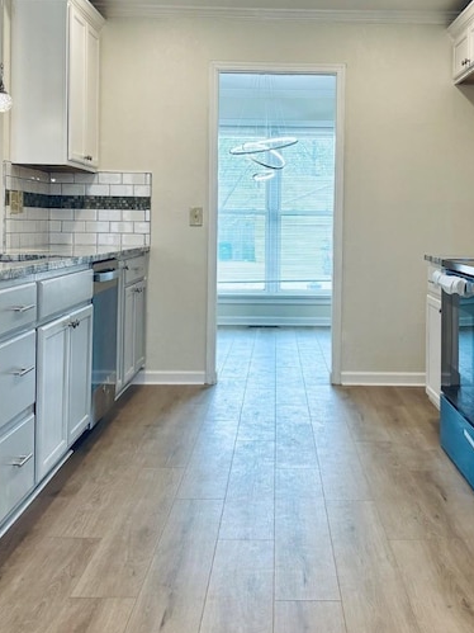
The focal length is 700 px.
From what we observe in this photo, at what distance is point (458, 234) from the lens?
14.6 feet

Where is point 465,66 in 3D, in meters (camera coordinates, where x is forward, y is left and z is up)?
(3.95, -1.37, 1.49)

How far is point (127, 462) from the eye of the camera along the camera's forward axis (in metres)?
3.26

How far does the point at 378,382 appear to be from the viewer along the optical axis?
4.61 m

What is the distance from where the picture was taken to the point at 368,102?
4.39 m

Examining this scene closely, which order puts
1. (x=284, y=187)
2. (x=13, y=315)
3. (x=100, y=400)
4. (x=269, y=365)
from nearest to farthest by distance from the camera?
1. (x=13, y=315)
2. (x=100, y=400)
3. (x=269, y=365)
4. (x=284, y=187)

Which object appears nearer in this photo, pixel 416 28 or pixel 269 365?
pixel 416 28

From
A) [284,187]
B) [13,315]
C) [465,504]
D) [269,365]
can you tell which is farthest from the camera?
[284,187]

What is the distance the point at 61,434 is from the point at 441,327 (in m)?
1.83

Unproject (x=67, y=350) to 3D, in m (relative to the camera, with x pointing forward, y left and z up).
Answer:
(2.98, 0.69, -0.13)

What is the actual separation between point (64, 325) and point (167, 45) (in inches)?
92.4

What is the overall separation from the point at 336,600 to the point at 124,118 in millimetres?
3359

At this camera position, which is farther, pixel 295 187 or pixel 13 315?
pixel 295 187

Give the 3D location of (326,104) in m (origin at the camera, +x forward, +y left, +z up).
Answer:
(7.39, -0.97, 2.32)

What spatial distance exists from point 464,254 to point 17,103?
113 inches

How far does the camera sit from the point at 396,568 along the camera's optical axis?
2.25m

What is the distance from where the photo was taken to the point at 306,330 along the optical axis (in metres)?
7.41

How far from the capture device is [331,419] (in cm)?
390

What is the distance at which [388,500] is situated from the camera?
2.78 m

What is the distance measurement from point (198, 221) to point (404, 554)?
2.73 metres

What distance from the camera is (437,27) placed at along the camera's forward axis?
428 centimetres

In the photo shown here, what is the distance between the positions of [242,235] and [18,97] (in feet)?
13.5
